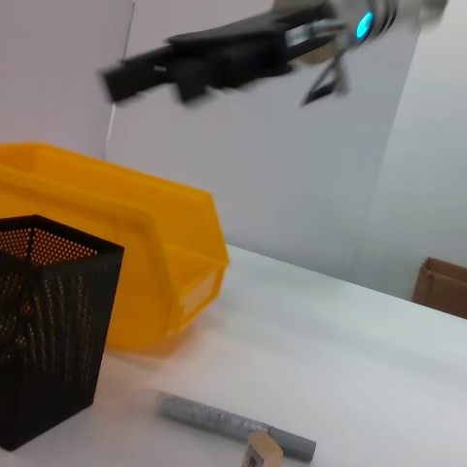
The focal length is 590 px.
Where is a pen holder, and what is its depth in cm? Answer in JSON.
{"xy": [42, 336], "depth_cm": 31.8}
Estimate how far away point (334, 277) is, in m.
0.831
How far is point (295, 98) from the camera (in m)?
0.840
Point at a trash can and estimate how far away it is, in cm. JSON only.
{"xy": [140, 264], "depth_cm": 43.9}
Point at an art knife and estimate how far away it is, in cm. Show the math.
Position in the image: (228, 421)
Edge pixels: (156, 401), (313, 452)
Size in the image = √((313 - 156)² + (452 - 401)²) = 165 px
True size ≈ 10.8 cm
Depth = focal length · true size / size in the image = 590 · 10.8 / 165 = 38.6 cm
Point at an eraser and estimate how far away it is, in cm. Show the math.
Position in the image: (261, 450)
Edge pixels: (247, 449), (281, 449)
Size in the image = 281 - 247 = 34 px
True size ≈ 2.0 cm
Depth = focal length · true size / size in the image = 590 · 2.0 / 34 = 34.7 cm
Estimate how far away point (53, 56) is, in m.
0.700
